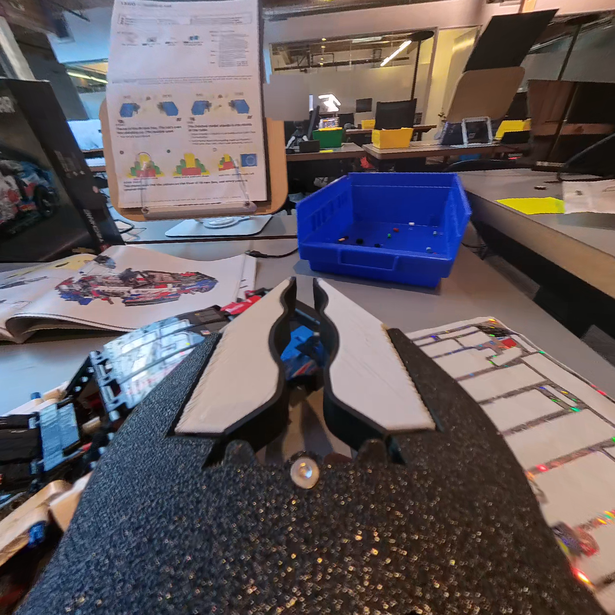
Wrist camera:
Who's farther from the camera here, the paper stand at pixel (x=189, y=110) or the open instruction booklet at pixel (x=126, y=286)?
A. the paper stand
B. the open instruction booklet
A. the paper stand
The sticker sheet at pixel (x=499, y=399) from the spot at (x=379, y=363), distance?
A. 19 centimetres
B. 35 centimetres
A. 19 centimetres
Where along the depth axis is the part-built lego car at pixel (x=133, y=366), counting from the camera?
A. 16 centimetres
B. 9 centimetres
A. 16 centimetres
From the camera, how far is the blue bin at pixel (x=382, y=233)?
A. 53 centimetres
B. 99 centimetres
A. 53 centimetres
